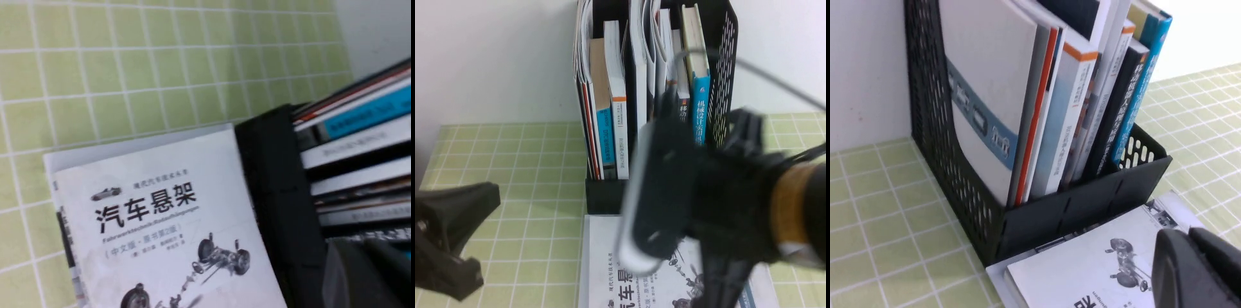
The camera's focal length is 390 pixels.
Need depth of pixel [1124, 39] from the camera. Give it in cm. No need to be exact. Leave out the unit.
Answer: 37
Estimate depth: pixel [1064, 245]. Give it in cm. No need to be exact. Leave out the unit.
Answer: 47
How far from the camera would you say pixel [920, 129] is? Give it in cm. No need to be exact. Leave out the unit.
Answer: 56
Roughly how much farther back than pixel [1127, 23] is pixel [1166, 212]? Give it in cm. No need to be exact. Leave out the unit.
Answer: 18
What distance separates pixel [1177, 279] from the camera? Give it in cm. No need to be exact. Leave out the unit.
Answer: 9
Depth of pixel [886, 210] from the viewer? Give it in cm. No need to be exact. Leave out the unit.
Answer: 51
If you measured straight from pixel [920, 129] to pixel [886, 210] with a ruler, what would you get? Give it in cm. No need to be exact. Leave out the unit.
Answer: 13
